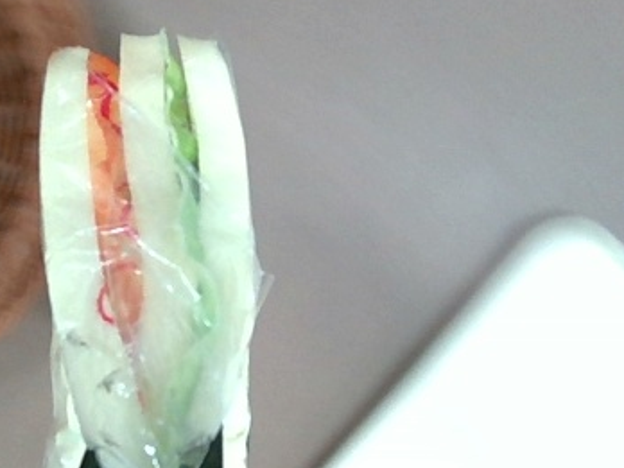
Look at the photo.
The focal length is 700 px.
Question: How far away from the viewer does the cream-beige rectangular tray at [605, 449] sit in cm? Roughly is fine. Just the number.
Answer: 45

Question: More than 80 centimeters between the camera and the spot at [364, 128]?
Answer: no

Question: Depth to the spot at [598, 158], please. In cm, please. Roughly is fine. Just the number.
Answer: 41

Question: The spot at [404, 164] is how far from the camera in cm? Roughly is fine. Just the number.
Answer: 40

